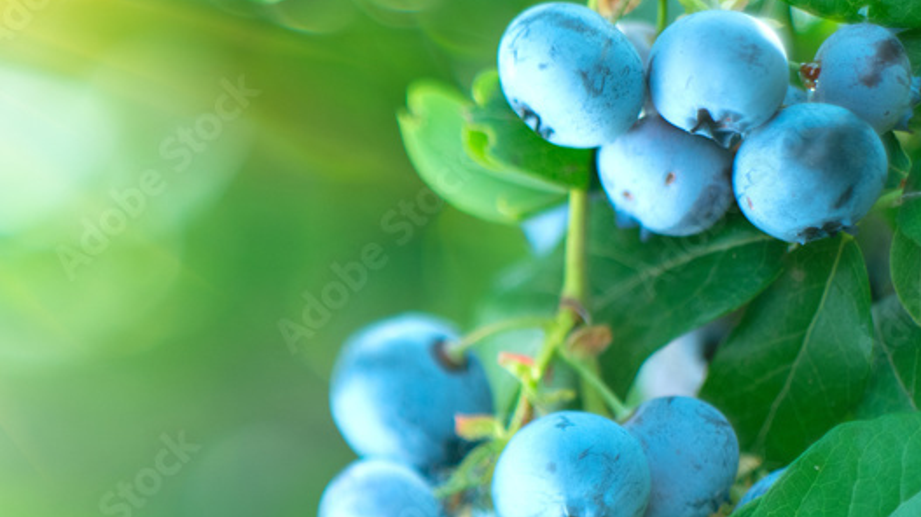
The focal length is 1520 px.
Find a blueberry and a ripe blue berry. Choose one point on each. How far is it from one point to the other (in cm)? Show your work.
Blueberry: at (572, 482), depth: about 14.4 cm
Ripe blue berry: at (810, 172), depth: about 14.1 cm
Gap across the image: about 3.6 cm
Depth gap = 14.4 - 14.1 = 0.3 cm
Distance = sqrt(gap across the image^2 + depth gap^2) = sqrt(3.6^2 + 0.3^2) = 3.6 cm
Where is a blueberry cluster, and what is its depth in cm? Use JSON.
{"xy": [712, 116], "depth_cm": 14.4}
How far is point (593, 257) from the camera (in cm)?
16.8
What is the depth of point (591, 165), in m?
0.161
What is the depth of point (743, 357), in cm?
16.4
